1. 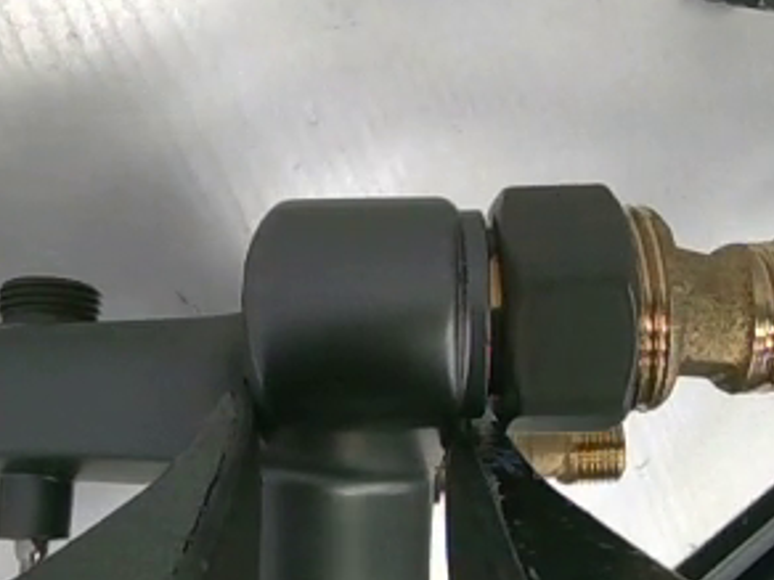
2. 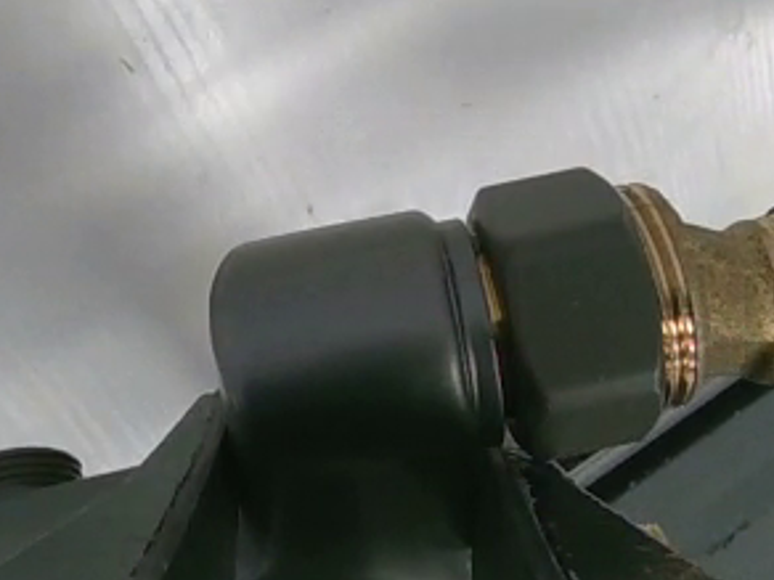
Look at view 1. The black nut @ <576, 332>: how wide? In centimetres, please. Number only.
1.6

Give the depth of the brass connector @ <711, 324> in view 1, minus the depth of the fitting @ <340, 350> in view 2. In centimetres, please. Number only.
2.2

